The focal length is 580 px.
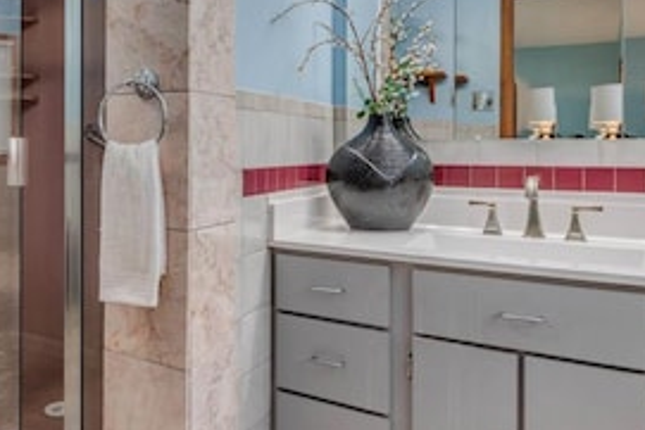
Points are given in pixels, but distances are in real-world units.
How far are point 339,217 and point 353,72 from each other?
55 centimetres

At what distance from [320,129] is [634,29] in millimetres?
976

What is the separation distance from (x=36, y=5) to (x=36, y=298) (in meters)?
1.00

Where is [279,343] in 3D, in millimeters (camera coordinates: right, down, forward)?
(-146, 361, 1717)

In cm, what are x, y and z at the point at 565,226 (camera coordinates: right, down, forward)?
(71, 2, 206)

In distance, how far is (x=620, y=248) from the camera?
6.26ft

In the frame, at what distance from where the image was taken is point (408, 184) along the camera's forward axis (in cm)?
190

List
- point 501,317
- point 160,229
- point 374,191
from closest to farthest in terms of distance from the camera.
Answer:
point 160,229 < point 501,317 < point 374,191

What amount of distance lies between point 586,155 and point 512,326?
2.57 ft

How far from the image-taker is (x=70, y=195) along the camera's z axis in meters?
1.71

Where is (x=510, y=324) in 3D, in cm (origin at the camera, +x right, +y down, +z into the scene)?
(41, 24, 155)

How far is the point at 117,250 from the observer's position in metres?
1.26

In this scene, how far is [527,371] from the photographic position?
1.54 meters

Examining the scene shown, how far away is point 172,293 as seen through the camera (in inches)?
50.7

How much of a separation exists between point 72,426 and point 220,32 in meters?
1.27

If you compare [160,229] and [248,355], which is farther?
[248,355]

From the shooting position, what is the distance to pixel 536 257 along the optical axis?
168cm

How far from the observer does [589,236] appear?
2.04 m

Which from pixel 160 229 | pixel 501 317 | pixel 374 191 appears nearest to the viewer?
pixel 160 229

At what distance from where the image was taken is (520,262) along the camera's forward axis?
1.53 metres

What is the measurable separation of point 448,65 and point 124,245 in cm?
138

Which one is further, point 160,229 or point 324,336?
point 324,336
